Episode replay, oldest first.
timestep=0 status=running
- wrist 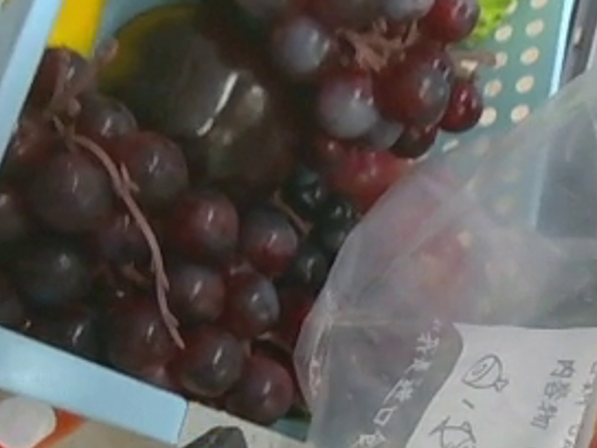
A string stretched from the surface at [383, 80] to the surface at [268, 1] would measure 1.6 inches.
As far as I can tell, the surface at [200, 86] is 9.8 inches from the camera.
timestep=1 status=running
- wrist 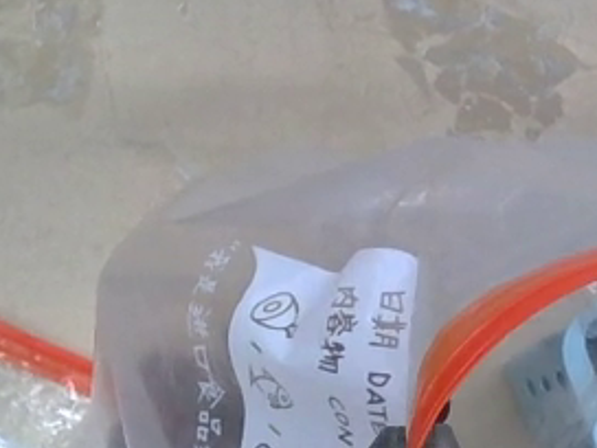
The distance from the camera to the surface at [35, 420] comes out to 13.0 inches.
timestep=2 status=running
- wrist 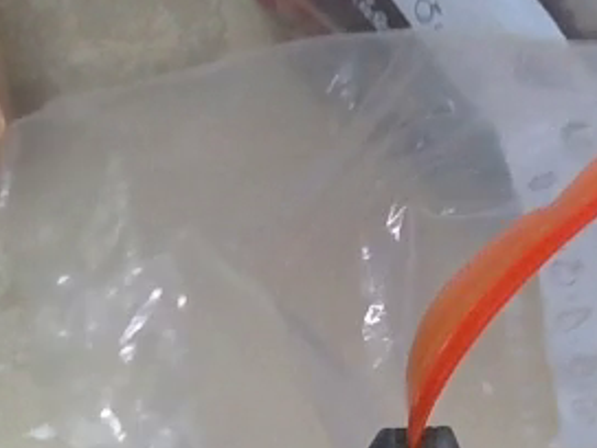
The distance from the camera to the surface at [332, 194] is 17.3 inches.
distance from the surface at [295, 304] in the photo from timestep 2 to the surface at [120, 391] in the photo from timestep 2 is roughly 3.6 inches
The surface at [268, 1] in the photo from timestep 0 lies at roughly 9.5 inches from the camera.
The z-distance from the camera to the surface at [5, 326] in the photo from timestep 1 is 13.3 inches.
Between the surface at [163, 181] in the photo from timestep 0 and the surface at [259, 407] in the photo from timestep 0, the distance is 2.5 inches.
